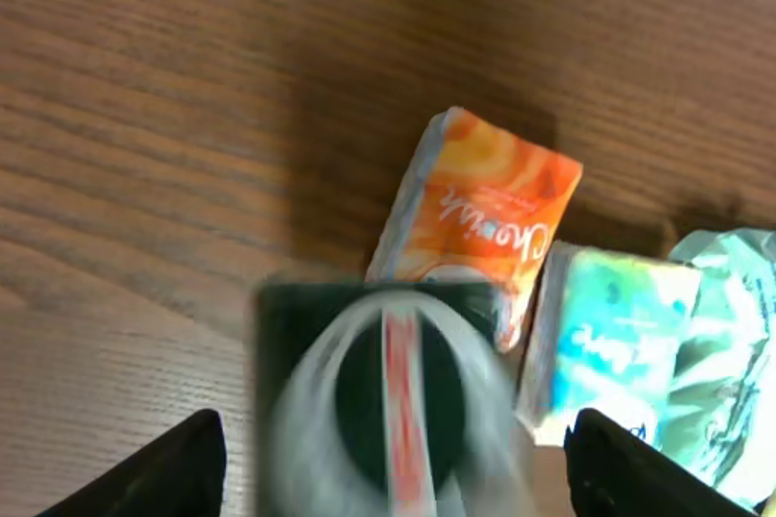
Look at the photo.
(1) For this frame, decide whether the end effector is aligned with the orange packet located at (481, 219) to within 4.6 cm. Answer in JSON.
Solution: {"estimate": true}
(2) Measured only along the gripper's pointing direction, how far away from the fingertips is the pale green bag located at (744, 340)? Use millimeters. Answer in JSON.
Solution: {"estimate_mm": 79}
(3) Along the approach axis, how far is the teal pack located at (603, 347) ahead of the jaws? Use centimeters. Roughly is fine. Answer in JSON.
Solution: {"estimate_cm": 7}
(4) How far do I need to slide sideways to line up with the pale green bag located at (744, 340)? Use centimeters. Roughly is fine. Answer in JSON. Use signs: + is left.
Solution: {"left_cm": -13}
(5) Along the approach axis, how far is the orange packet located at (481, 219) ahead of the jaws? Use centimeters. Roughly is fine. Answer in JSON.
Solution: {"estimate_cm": 8}
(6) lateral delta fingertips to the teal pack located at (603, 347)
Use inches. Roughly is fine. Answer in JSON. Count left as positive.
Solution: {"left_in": -3}
